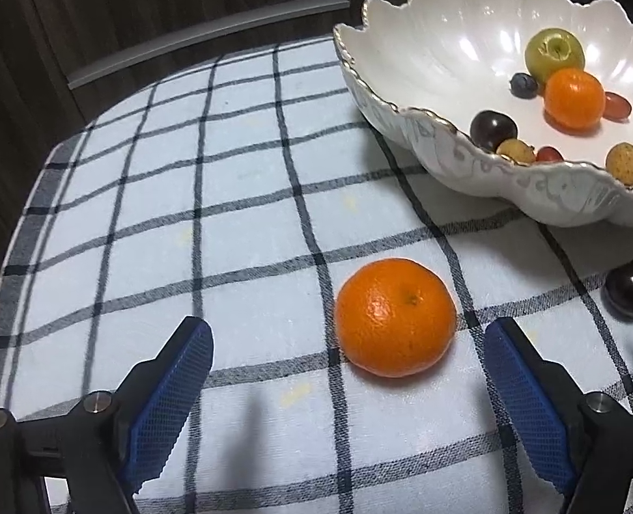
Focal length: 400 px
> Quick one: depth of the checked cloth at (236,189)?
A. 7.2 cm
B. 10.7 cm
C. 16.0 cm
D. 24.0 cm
D
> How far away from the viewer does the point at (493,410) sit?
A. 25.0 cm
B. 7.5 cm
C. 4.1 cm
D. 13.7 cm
D
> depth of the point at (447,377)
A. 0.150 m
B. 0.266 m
A
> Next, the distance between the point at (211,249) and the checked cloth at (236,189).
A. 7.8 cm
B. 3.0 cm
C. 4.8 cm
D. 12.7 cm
C
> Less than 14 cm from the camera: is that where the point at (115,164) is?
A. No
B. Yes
A
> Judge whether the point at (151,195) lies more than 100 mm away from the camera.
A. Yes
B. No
A
